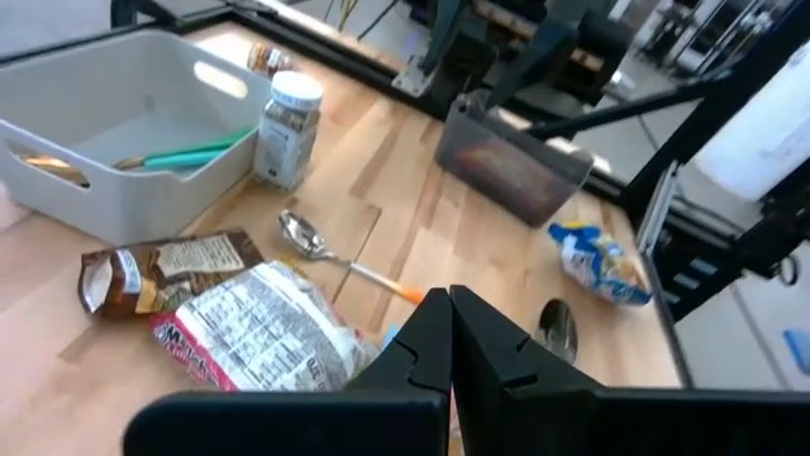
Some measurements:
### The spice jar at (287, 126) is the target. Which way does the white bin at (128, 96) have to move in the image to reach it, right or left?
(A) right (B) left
(A)

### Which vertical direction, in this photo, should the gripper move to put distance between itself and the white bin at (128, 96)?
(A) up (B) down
(B)

